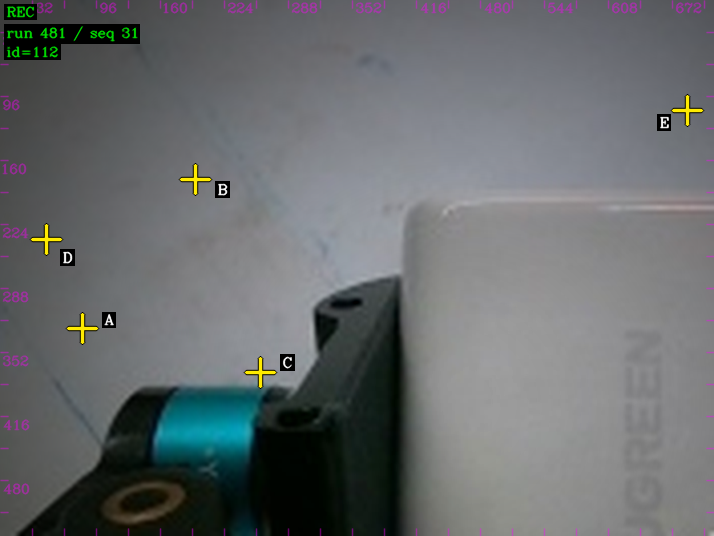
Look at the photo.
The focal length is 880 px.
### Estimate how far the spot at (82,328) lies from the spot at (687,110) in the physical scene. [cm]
approx. 13 cm

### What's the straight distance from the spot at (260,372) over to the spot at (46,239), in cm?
approx. 5 cm

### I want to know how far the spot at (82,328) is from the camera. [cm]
approx. 18 cm

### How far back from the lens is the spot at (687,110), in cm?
approx. 18 cm

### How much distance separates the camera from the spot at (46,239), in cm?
approx. 19 cm

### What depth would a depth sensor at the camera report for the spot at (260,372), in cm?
approx. 17 cm

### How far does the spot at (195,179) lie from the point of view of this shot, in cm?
approx. 19 cm

